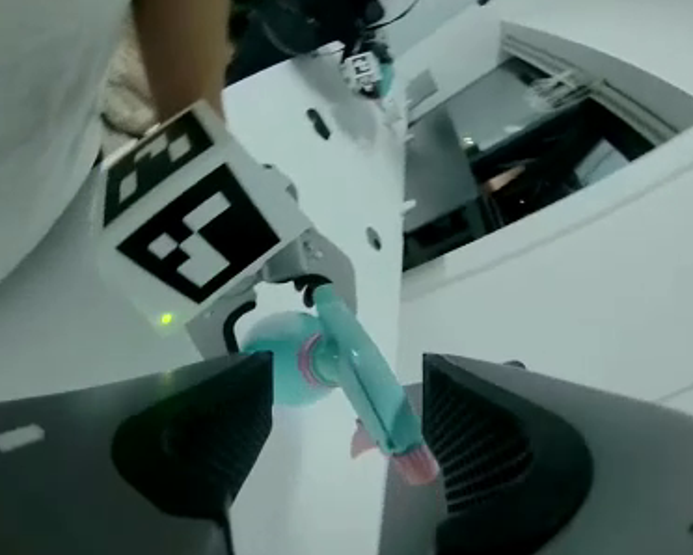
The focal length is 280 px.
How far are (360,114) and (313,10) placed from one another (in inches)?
15.58

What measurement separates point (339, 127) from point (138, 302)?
77.8 centimetres

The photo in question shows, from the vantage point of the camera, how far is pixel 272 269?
143 millimetres

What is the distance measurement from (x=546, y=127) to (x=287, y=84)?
127.2 centimetres

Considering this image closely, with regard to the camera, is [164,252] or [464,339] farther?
[464,339]

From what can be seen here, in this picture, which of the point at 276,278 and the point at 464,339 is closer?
the point at 276,278

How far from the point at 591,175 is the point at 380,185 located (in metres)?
1.102

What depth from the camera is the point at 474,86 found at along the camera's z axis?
1.930m

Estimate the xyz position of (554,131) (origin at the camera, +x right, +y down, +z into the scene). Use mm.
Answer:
(1049, -674, 1071)

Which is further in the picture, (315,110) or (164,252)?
(315,110)

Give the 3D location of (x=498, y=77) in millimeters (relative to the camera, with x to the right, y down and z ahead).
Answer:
(1269, -1571, 1729)

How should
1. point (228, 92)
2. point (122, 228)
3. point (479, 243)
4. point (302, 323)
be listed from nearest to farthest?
point (122, 228) → point (302, 323) → point (228, 92) → point (479, 243)

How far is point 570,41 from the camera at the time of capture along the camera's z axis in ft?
2.745

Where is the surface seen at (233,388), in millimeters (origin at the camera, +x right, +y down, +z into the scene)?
(-30, 31, 74)

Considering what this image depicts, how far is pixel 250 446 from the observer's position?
9.1 centimetres

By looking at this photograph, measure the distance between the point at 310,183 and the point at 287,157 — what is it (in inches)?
2.81

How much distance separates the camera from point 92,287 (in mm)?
226

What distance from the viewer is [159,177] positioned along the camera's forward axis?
0.084 meters

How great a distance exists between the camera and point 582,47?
2.557 feet

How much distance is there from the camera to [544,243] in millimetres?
652

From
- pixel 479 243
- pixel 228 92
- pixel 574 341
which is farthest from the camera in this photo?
pixel 479 243

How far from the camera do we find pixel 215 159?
8.3 centimetres

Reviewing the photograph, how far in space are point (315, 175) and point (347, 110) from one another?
416 mm
